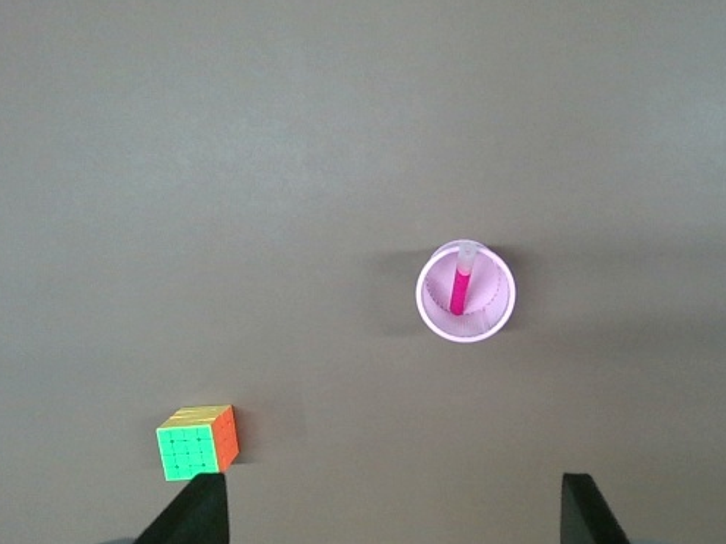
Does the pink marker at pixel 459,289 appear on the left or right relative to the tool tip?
right
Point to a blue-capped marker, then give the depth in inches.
no blue-capped marker visible
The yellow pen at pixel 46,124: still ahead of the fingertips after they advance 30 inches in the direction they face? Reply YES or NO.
yellow pen not visible
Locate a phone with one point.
no phone in this image
